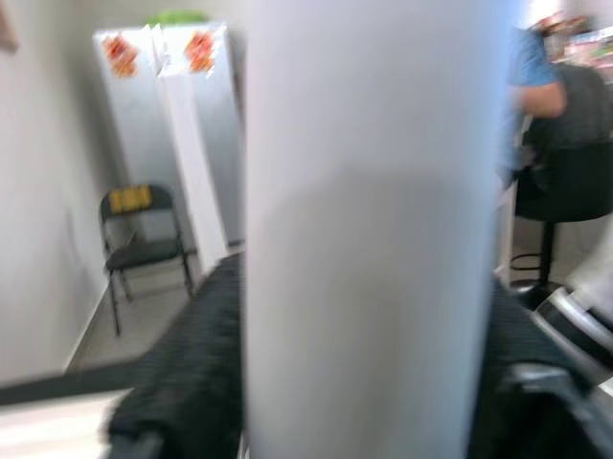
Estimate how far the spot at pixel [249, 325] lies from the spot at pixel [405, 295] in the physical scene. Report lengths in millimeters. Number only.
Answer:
25
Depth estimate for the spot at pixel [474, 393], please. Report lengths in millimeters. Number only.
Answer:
62
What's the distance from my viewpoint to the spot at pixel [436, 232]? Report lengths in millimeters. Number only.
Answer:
61
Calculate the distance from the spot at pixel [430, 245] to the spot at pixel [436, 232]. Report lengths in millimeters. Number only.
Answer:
2
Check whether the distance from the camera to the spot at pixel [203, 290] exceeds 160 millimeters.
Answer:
no
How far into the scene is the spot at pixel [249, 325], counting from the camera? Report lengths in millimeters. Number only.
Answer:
61
